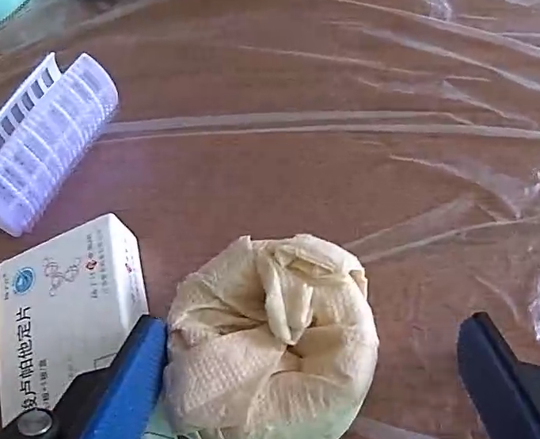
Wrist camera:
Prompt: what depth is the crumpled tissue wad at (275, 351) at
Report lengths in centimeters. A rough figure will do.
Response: Around 11 cm.

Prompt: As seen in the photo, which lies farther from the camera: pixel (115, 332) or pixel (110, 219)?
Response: Pixel (110, 219).

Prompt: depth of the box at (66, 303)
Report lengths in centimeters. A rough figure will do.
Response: Around 14 cm.

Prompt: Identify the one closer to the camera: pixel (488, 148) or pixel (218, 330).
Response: Pixel (218, 330).

